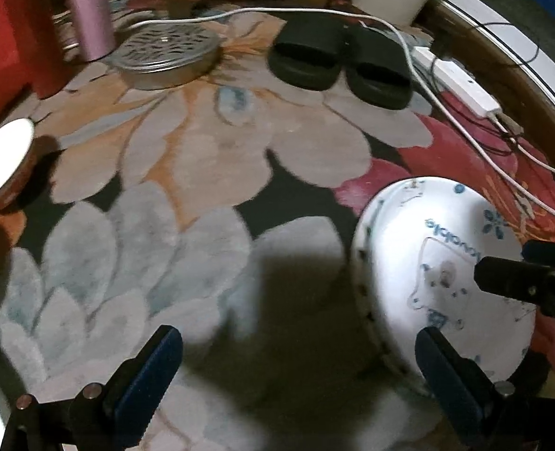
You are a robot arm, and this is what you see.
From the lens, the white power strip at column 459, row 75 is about 39.8 cm away.
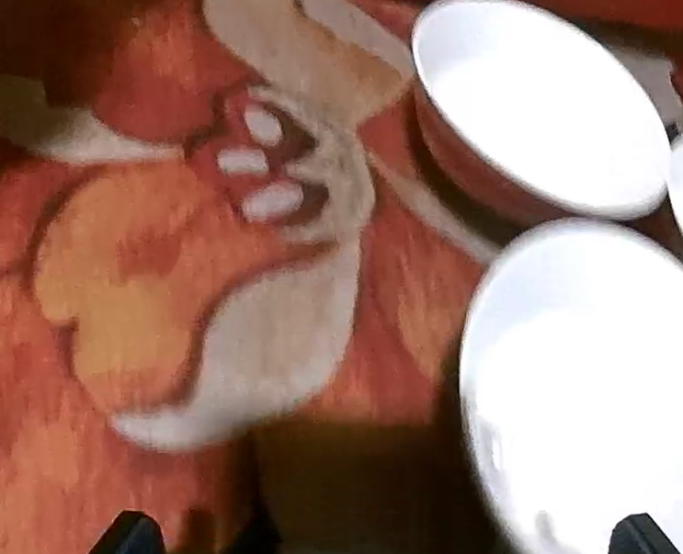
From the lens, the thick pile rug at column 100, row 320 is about 16.3 cm away.
